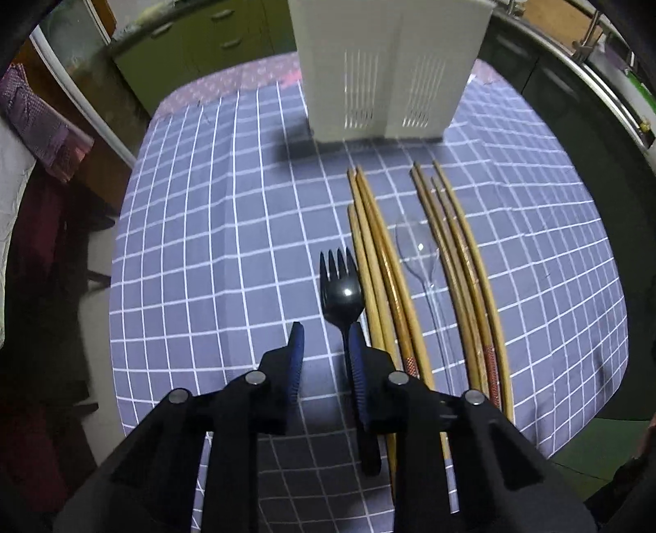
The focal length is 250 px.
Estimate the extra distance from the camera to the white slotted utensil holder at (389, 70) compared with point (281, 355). 42 mm.
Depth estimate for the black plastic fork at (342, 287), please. 168 mm.
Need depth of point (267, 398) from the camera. 73 mm.
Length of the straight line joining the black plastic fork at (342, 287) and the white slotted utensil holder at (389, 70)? 165 mm.
